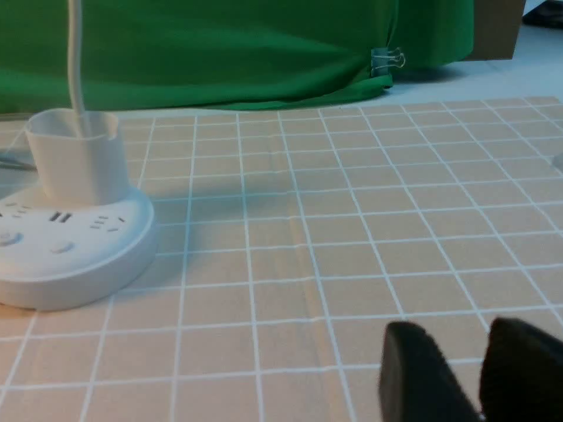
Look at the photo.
the depth at the cup-shaped holder at [75, 157]? Reply in plain English.
Answer:
The cup-shaped holder at [75, 157] lies at roughly 37.6 cm from the camera.
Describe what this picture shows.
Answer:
A round white device with a cup-shaped top sits on a beige tiled surface in front of a green cloth, with dark gripper fingers at the lower right.
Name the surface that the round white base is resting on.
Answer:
A tiled surface
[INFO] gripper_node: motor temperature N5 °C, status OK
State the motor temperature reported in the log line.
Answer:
The motor temperature is N5 °C.
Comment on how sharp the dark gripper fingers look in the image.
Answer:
Blurry and out of focus
What's the straight distance from the cup-shaped holder at [75, 157] over to the spot at pixel [410, 256]? Reply in plain English.
Answer:
The actual distance between the cup-shaped holder at [75, 157] and the spot at pixel [410, 256] is close to 25.5 cm.
